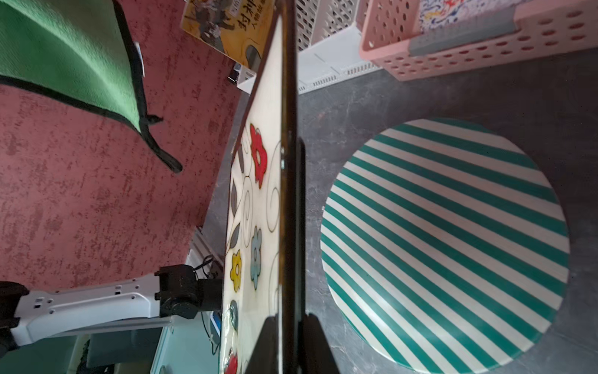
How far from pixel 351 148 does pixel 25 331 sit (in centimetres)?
55.4

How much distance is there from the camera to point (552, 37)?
21.0 cm

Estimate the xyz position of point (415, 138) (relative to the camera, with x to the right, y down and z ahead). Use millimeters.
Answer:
(140, -54, 308)

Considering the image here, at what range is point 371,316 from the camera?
30.3 cm

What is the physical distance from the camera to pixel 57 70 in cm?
23.4

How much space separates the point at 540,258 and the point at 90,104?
17.54 inches

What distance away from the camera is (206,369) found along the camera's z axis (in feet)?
1.859

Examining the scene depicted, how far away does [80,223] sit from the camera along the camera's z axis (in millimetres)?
641

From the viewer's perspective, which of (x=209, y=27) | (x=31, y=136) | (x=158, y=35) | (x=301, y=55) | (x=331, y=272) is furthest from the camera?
(x=158, y=35)

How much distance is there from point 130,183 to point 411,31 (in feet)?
2.444

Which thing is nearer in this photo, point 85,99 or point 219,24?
point 85,99

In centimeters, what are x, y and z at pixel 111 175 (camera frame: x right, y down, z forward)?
(-51.4, -2.9, 66.0)

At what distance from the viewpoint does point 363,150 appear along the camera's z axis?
35.9cm

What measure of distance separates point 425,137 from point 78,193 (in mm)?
797

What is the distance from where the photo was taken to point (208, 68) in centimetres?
75.0

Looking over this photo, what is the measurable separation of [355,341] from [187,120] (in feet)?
2.287

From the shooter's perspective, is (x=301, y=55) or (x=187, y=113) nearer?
(x=301, y=55)

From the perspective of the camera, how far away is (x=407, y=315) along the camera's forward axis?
276 millimetres

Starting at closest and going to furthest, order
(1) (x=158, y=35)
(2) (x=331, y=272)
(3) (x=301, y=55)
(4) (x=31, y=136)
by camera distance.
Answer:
(2) (x=331, y=272)
(3) (x=301, y=55)
(4) (x=31, y=136)
(1) (x=158, y=35)

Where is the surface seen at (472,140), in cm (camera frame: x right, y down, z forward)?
(17.8, -4.4, 26.5)

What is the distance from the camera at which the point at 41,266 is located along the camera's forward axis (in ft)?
2.005

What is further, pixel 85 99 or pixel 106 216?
pixel 106 216

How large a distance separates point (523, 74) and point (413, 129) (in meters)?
0.105
